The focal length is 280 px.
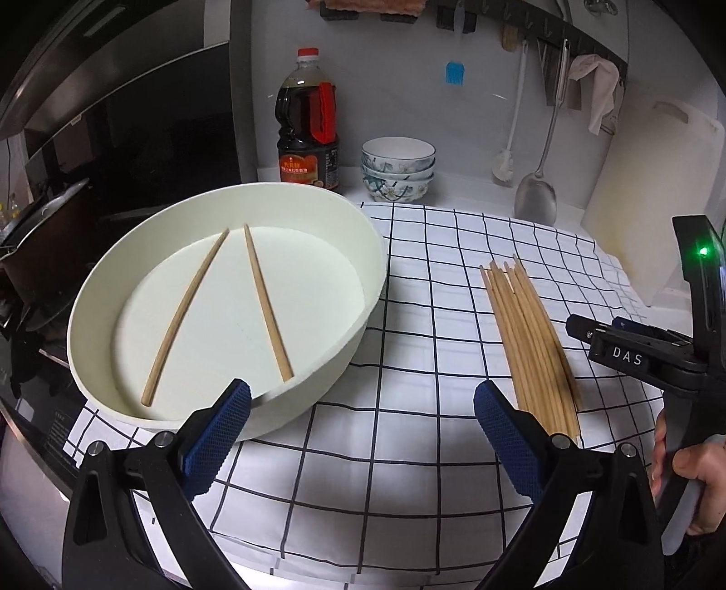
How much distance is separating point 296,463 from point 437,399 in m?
0.116

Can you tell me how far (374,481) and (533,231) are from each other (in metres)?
0.422

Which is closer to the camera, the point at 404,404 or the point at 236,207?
the point at 404,404

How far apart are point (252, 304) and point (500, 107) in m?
0.507

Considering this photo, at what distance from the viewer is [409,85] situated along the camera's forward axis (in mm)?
359

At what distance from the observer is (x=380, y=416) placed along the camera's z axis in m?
0.190

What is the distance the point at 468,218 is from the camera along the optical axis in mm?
383

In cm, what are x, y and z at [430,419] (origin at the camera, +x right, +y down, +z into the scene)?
(5.0, 8.6, 19.0)

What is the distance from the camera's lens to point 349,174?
0.470 m

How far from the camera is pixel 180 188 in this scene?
1.361 ft

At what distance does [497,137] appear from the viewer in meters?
0.403

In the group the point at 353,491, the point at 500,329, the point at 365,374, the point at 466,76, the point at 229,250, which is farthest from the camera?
the point at 466,76

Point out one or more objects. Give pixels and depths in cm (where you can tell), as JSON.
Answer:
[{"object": "checked cloth", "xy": [409, 454], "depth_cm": 17.0}, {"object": "stove", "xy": [56, 412]}, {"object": "big cream basin", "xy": [363, 254], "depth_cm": 24.4}, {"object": "dark sauce bottle", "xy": [310, 123], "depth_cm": 33.7}]

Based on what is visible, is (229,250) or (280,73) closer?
(229,250)

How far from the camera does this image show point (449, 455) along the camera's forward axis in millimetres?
170

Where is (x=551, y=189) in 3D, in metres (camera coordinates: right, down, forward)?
(0.341, -0.208, 0.390)

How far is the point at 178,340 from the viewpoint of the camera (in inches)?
7.85

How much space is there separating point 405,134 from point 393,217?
18.6 cm
